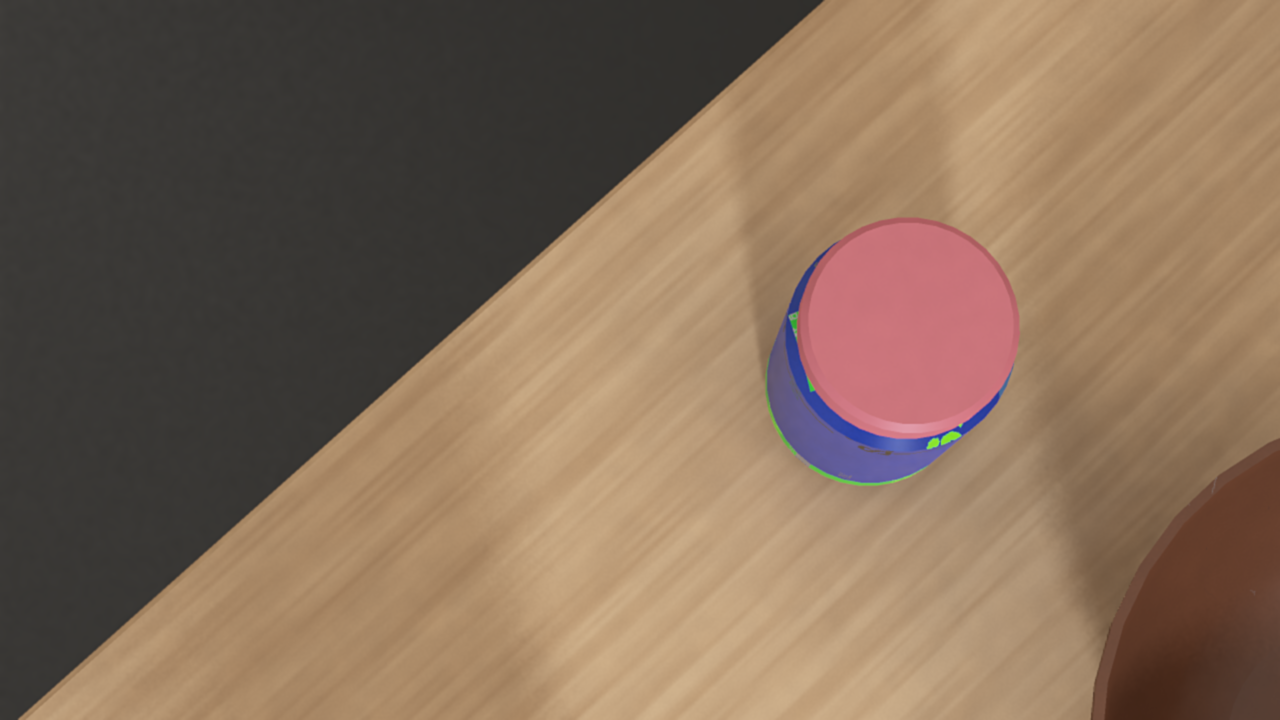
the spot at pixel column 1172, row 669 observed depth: 60.6 centimeters
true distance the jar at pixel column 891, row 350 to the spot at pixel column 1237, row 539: 14.3 centimeters
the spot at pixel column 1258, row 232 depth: 64.6 centimeters
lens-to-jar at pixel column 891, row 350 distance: 52.8 centimeters
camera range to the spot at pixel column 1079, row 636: 62.3 centimeters
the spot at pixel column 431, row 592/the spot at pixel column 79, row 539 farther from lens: the spot at pixel column 79, row 539
